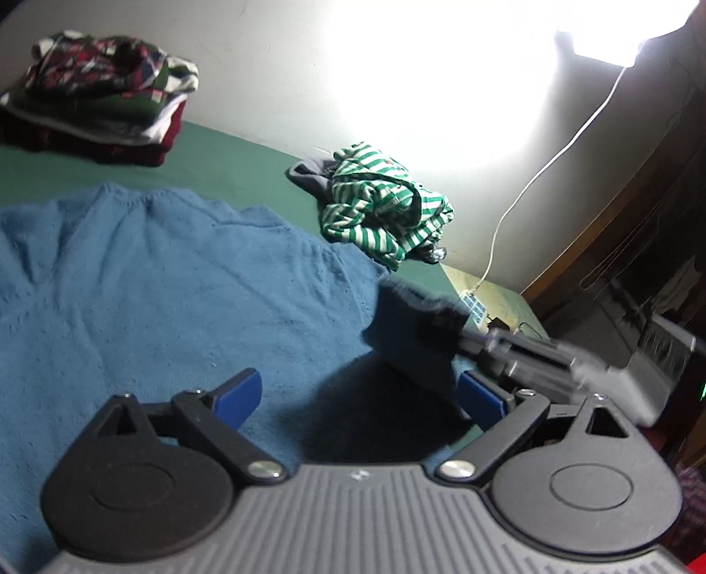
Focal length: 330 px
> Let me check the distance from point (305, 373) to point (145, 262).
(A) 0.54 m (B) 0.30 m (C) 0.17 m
C
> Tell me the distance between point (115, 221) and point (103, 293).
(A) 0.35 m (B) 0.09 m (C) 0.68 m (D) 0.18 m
B
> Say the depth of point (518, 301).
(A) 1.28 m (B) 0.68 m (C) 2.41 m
A
